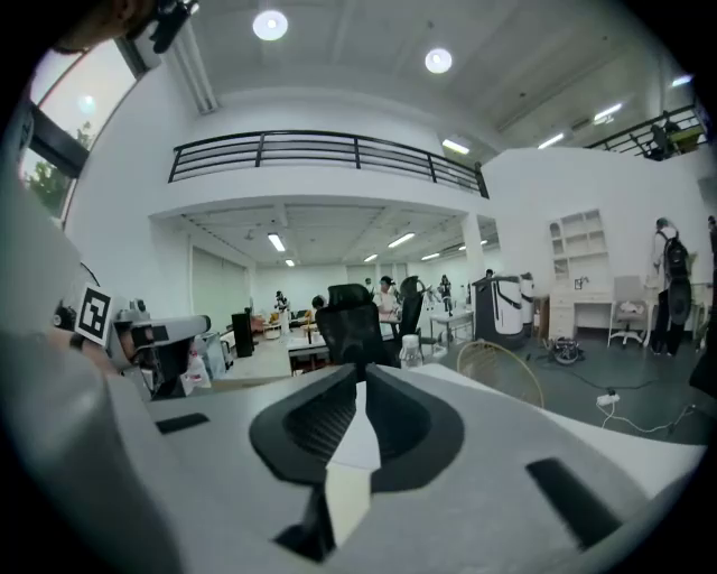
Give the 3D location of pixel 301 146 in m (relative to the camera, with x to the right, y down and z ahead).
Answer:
(-0.938, -2.183, 2.206)

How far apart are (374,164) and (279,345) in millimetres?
5031

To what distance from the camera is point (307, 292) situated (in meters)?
6.850

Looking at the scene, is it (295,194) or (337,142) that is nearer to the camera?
(295,194)

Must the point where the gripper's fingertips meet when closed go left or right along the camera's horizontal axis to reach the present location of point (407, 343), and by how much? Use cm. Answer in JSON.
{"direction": "right", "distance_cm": 18.2}

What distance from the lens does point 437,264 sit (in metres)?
7.275

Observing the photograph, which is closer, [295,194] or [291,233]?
[295,194]

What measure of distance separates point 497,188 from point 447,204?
1.577m

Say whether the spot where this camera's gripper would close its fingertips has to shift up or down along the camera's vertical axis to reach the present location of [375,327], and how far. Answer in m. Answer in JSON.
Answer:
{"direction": "down", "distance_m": 0.297}

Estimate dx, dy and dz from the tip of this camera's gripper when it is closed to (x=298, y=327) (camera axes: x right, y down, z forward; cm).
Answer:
(-254.2, 186.9, 650.1)

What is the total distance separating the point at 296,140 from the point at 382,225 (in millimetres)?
2461

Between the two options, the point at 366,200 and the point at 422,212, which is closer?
the point at 366,200

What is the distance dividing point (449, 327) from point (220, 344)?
420.2 centimetres

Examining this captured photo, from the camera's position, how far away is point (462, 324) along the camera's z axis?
267.0cm

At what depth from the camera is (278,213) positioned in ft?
8.340

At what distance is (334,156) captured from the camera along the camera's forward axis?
2.365m

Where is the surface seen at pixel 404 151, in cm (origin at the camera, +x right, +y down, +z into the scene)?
(87.9, -254.1, 276.3)

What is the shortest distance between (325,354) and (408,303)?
162.4 centimetres

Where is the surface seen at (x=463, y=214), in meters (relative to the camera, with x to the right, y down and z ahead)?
(2.059, -1.336, 2.927)

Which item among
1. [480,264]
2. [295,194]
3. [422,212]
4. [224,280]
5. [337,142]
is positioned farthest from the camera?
[224,280]

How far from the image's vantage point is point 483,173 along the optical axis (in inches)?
119.56

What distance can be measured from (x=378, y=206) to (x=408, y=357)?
118.51 inches

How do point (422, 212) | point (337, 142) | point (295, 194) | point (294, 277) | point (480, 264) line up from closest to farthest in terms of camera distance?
point (295, 194) → point (337, 142) → point (480, 264) → point (422, 212) → point (294, 277)

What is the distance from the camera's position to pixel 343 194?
2.176 meters

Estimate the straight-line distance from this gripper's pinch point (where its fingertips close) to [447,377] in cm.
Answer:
64.2

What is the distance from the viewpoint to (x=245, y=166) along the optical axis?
1.998 metres

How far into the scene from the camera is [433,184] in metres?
2.585
